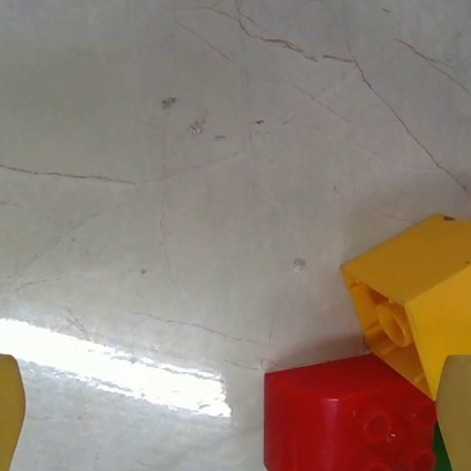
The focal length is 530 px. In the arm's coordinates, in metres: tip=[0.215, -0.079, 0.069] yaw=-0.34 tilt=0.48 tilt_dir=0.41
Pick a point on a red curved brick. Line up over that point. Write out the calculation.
Red curved brick: pixel (349, 427)
Going straight down, the gripper lands at: (156, 290)
Error right in the picture ≈ 0.049 m
Error up in the picture ≈ -0.040 m
Picture right, in the arm's axes = (cos(yaw), sin(yaw)) = (cos(-0.34), sin(-0.34)) = (0.943, -0.333)
Picture up, in the arm's axes = (-sin(yaw), cos(yaw)) = (0.333, 0.943)
Move = error right × picture right + error up × picture up = 0.049 × (0.943, -0.333) + (-0.040) × (0.333, 0.943) = (0.033, -0.054) m
Target = tip + move = (0.215, -0.079) + (0.033, -0.054) = (0.248, -0.133) m
Distance to move = √(0.033² + (-0.054)²) = 0.063 m
Lined up to begin with (within 0.02 m)? 0.063 ≥ 0.02, so no
